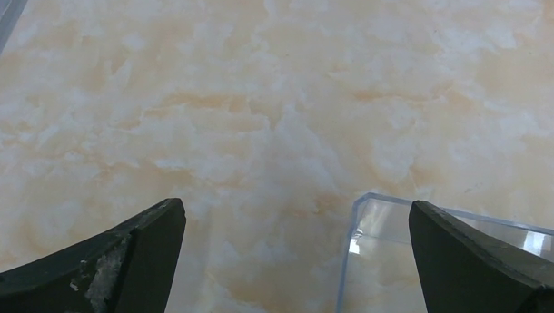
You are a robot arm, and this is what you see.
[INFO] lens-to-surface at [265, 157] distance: 22.6 cm
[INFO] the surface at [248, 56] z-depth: 25.5 cm
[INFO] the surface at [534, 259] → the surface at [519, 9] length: 23.2 cm
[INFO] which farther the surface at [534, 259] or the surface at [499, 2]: the surface at [499, 2]
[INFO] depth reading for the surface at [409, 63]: 24.5 cm
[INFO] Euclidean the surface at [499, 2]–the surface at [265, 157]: 19.2 cm
